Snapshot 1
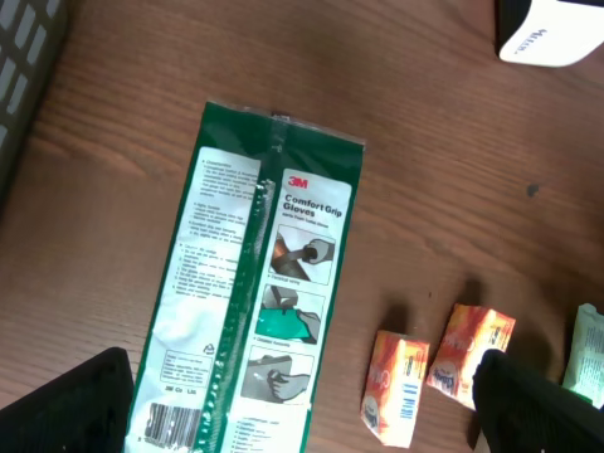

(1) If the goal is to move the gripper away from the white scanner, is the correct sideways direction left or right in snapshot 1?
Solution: left
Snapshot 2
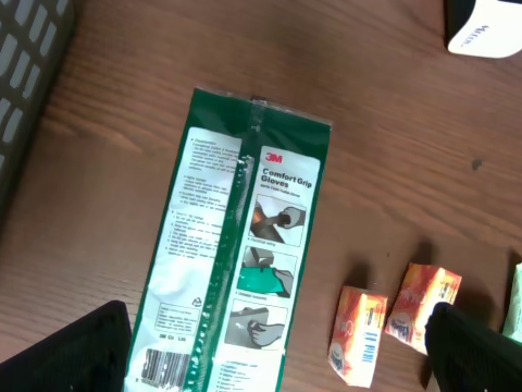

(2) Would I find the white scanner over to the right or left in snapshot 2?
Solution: right
